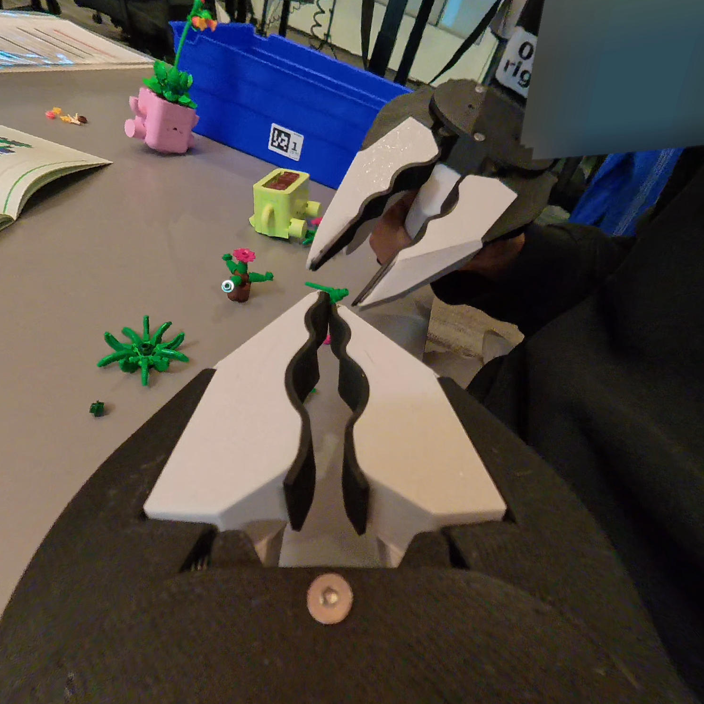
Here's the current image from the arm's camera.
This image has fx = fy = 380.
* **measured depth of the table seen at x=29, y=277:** 228 mm
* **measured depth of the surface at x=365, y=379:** 95 mm
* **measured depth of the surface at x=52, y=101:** 395 mm
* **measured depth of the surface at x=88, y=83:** 462 mm
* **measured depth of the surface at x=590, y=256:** 288 mm
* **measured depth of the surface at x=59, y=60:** 480 mm
